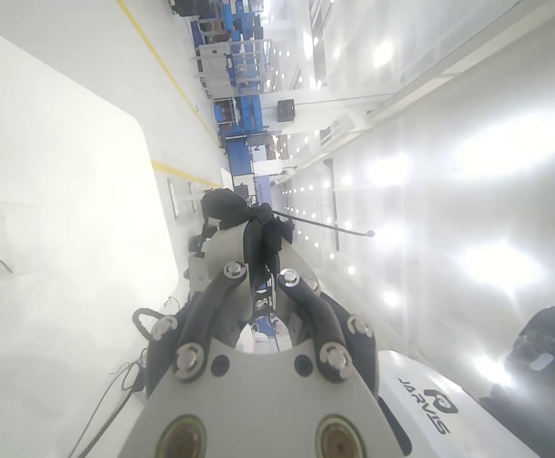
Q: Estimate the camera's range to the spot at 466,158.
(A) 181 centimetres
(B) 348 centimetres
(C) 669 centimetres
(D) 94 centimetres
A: (B)
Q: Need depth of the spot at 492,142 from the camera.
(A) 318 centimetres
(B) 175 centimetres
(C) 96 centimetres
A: (A)
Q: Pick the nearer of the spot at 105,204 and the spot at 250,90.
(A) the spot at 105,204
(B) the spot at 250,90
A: (A)
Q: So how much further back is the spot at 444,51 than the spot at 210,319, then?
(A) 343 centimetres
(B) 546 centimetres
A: (A)
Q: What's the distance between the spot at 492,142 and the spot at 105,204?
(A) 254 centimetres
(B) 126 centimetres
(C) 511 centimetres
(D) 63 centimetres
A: (C)
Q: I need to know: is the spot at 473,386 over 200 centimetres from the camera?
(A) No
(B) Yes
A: (B)
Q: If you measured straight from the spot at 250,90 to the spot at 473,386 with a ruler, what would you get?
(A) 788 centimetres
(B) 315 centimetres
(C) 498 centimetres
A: (A)
